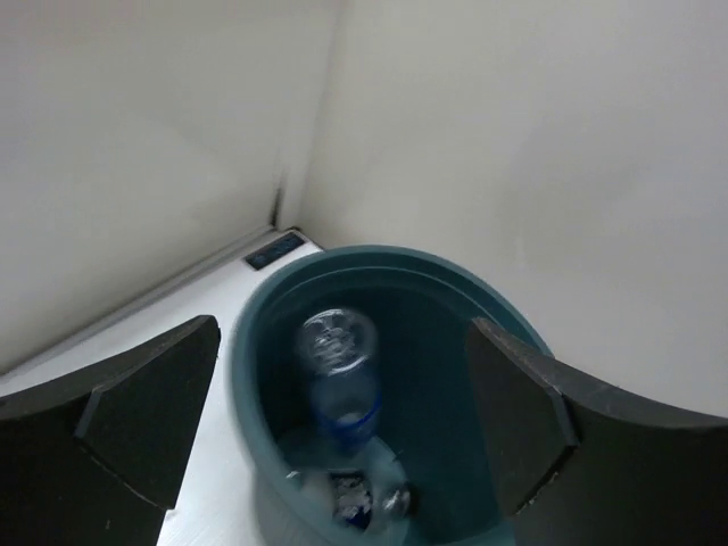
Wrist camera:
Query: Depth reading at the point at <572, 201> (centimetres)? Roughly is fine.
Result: Approx. 51 cm.
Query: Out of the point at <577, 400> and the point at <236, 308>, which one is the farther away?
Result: The point at <236, 308>.
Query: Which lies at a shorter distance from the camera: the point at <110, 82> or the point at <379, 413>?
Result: The point at <110, 82>.
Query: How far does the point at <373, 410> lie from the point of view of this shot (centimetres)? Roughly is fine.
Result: Approx. 43 cm.
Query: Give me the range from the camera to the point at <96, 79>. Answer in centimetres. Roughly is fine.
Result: Approx. 37 cm.
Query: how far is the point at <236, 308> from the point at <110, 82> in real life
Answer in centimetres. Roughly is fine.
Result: Approx. 30 cm.
